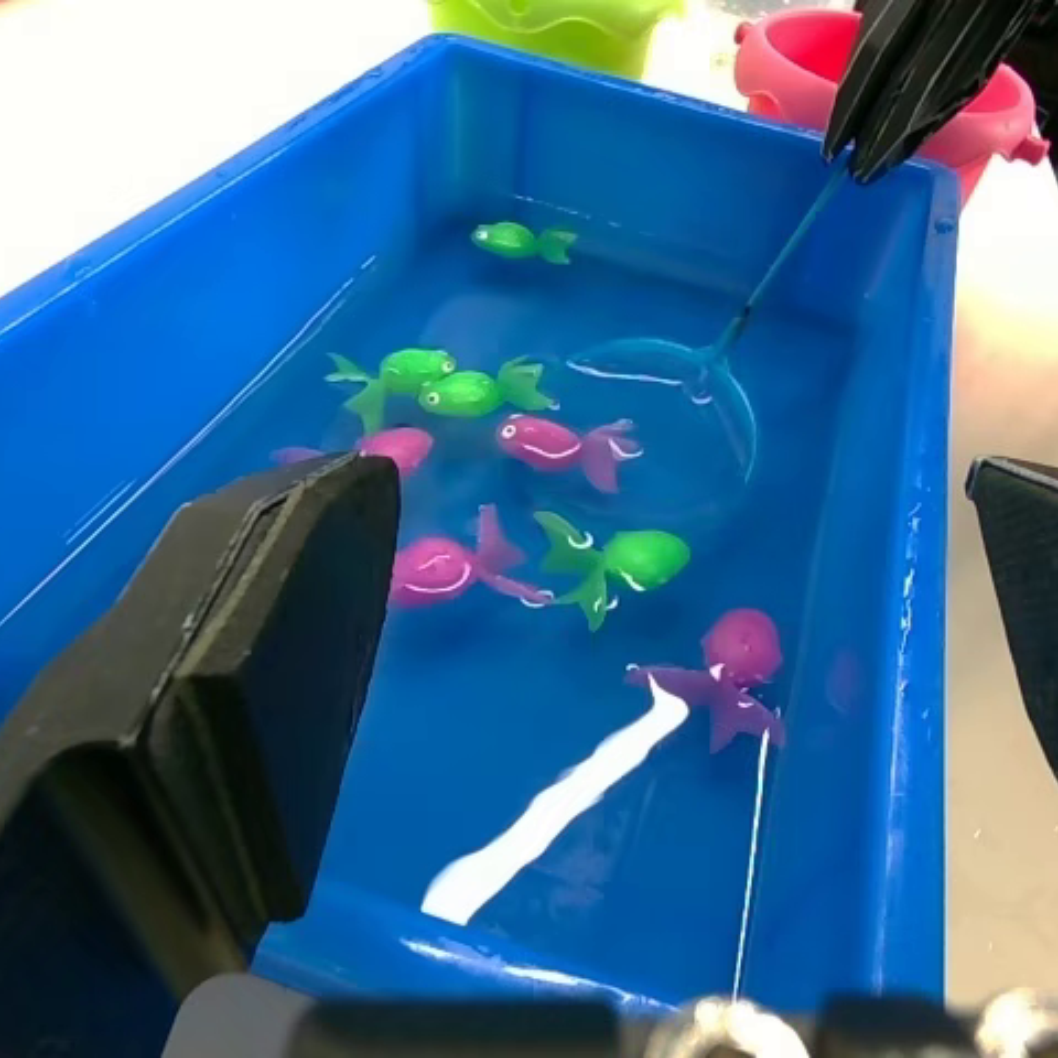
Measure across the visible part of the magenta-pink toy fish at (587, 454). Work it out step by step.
Real size ≈ 3.9 cm
Edge pixels: (502, 451), (637, 457)
Apparent size = sqrt((637 - 502)^2 + (457 - 451)^2) = 135 px
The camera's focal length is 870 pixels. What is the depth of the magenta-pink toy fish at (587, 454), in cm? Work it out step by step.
Depth = focal length * real size / apparent size = 870 * 3.9 / 135 = 25.1 cm
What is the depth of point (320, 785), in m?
0.072
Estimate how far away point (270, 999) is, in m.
0.063
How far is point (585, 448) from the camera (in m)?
0.254
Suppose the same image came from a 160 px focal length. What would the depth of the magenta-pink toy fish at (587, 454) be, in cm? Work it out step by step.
Depth = focal length * real size / apparent size = 160 * 3.9 / 135 = 4.6 cm
